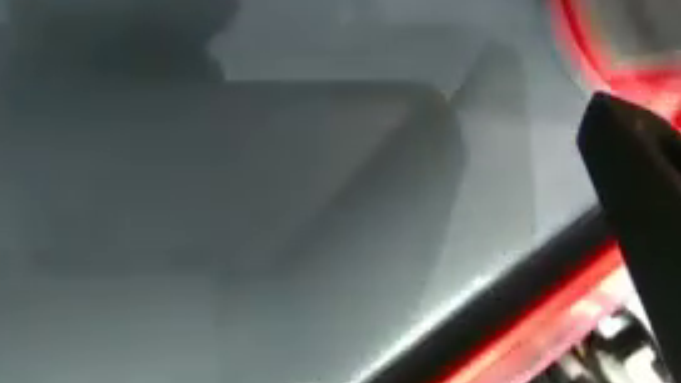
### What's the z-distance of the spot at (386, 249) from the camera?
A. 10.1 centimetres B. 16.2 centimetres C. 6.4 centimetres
B.

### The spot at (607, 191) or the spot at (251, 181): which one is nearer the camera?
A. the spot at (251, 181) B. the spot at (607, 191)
B.

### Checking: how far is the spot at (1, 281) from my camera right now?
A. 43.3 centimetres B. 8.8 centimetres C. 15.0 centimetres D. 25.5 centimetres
C.

